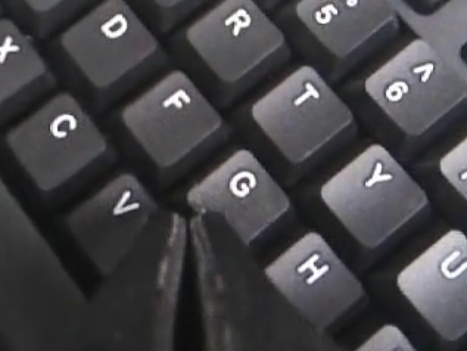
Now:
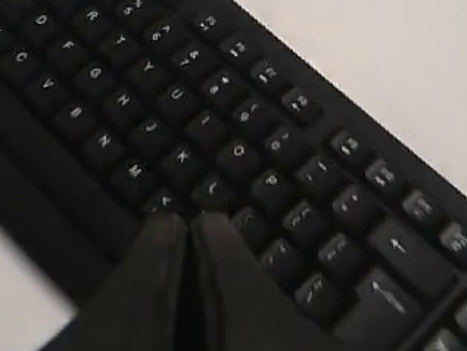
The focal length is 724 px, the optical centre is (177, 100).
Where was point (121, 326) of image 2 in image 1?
on the gripper
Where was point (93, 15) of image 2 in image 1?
[242, 24]
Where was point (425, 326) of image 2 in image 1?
out of view
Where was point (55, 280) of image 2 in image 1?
out of view
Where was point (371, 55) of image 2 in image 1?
out of view
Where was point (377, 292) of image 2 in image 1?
out of view
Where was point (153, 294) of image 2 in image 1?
on the gripper
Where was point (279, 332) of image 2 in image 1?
on the gripper
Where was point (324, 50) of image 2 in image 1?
out of view
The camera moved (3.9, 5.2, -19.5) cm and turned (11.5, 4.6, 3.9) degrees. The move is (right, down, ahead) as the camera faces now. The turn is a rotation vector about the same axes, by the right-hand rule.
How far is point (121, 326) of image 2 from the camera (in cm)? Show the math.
Match in image 1: it moves with the camera, so can't triangulate
Estimated depth ~ 7.9 cm
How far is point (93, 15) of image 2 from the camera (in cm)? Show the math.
Match in image 1: (242, 24)
Lens distortion: small
Without the rotation = (242, 24) rotated by (-11.5, -4.6, -3.9) degrees = (183, 168)
Disparity in y = 168 - 15 = 153 px
Pixels from centre = 168 - 100 = 68 px
Depth = (focal length * move down - pixels from centre * move ahead) / disparity = (724 * 5.2 - 68 * (-19.5)) / 153 = (3764.8 - (-1326)) / 153 = 5090.8 / 153 = 33.3 cm
